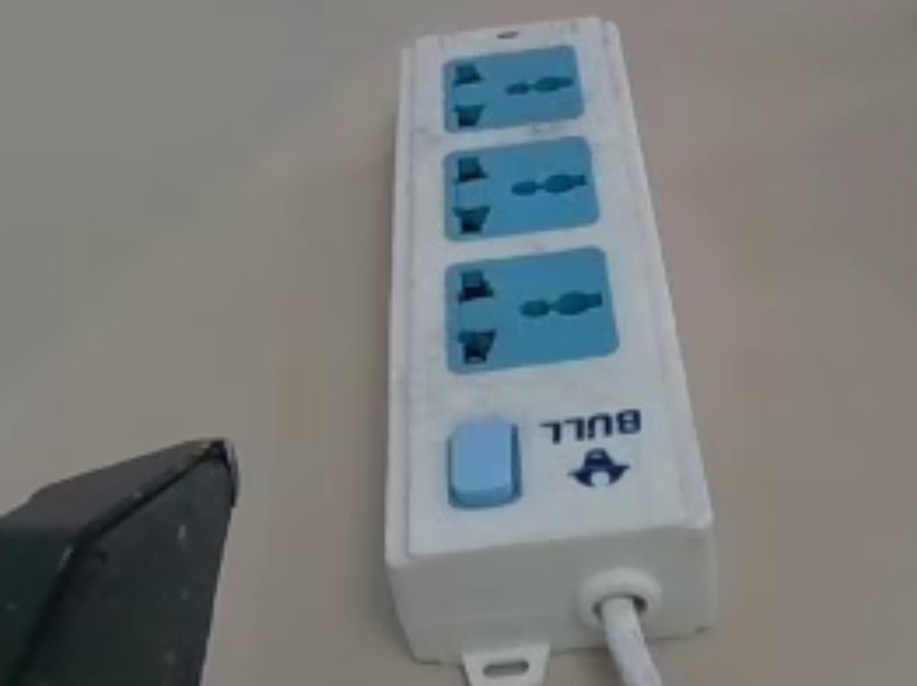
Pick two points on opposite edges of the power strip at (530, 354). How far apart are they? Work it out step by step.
Physical span ~ 5.6 cm
Endpoints: (390, 380), (672, 329)
Apparent span = sqrt((672 - 390)**2 + (380 - 329)**2) = 287 px
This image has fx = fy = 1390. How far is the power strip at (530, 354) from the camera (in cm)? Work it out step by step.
Distance = focal length * physical span / apparent span = 1390 * 5.6 / 287 = 27.1 cm
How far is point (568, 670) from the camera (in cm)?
25.4
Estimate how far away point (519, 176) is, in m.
0.309
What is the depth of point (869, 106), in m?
0.368
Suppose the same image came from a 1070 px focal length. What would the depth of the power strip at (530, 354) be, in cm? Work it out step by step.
Distance = focal length * physical span / apparent span = 1070 * 5.6 / 287 = 20.9 cm
